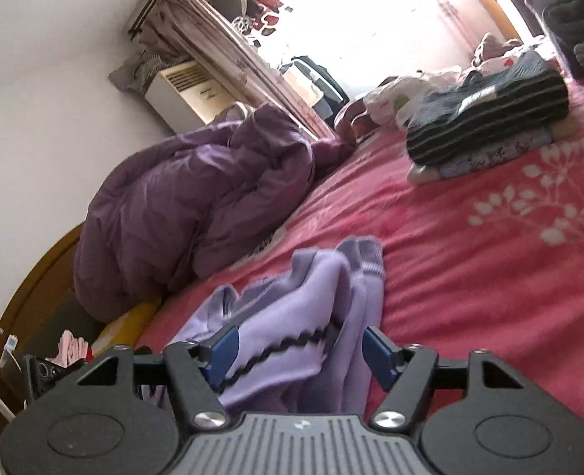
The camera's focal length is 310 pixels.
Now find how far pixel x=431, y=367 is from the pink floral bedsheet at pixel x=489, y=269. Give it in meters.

roughly 0.150 metres

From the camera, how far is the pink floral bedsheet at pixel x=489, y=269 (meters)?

roughly 0.185 metres

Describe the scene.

A tilted view shows a bed with a reddish-pink sheet, with crumpled cloth and a puffy dark purple item lying on it. A folded dark cloth and other fabrics are further back, near a pale wall. Black gripper parts fill the bottom edge.

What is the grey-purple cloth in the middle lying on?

The bed

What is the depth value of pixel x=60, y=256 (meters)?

roughly 1.276 metres

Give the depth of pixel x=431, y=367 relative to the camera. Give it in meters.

roughly 0.075 metres

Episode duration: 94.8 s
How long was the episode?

The episode lasted 94.8 s.

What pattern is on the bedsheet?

Pale leafy floral sprigs

